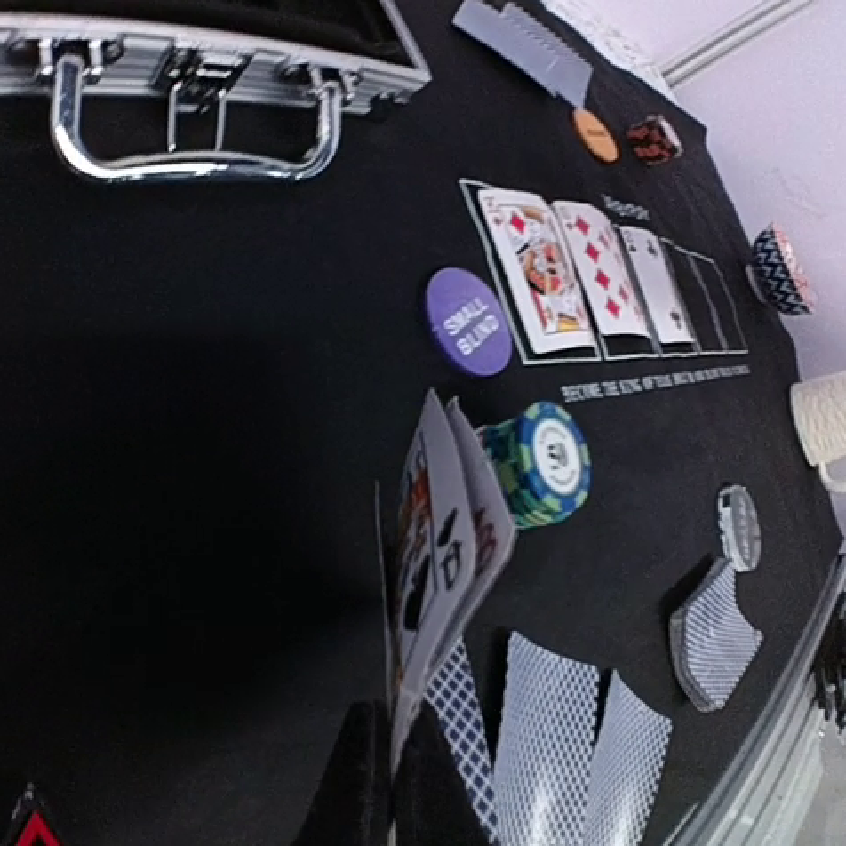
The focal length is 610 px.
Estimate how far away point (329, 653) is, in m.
0.161
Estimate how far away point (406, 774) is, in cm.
7.2
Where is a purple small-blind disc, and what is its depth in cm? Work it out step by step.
Location: (462, 310)
Edges: (449, 267), (485, 375)
Size in pixels = √((485 − 449)² + (375 − 267)²) = 114 px
True size ≈ 4.7 cm
Depth = focal length × true size ÷ size in pixels = 610 × 4.7 ÷ 114 = 25.1 cm
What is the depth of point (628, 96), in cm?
52.2
